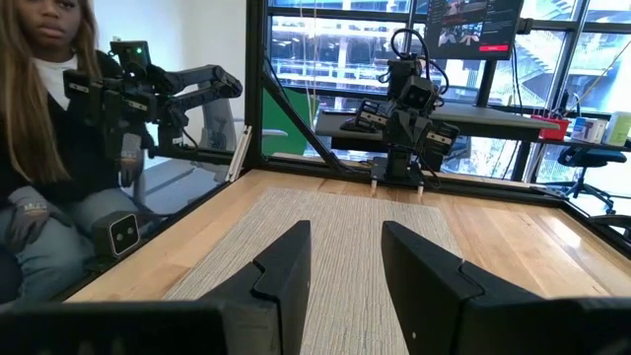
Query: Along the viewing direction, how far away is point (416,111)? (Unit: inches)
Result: roughly 23.0 in
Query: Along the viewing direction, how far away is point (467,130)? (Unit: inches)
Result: roughly 41.0 in
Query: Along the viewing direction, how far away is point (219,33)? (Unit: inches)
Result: roughly 109.8 in
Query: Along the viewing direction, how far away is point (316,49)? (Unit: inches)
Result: roughly 137.1 in
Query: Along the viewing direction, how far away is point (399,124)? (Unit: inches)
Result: roughly 21.5 in
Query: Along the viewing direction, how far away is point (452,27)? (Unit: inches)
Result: roughly 48.8 in
